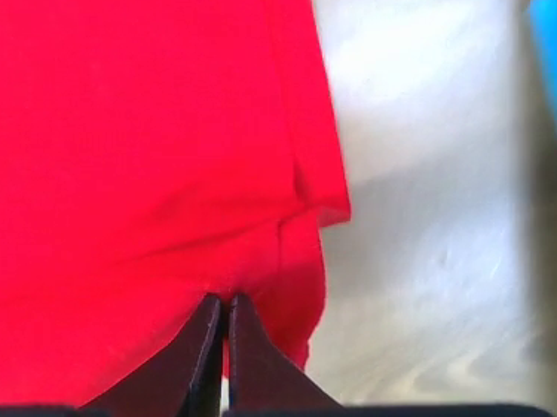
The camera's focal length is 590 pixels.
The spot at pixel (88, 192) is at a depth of twenty-one centimetres.
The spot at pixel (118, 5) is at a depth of twenty-one centimetres.
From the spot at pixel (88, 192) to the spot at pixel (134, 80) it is four centimetres.
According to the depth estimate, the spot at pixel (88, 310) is twenty-one centimetres from the camera.
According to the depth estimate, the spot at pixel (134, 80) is twenty-one centimetres from the camera.
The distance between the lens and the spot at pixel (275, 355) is ten centimetres.
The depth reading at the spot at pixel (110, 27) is twenty-one centimetres.
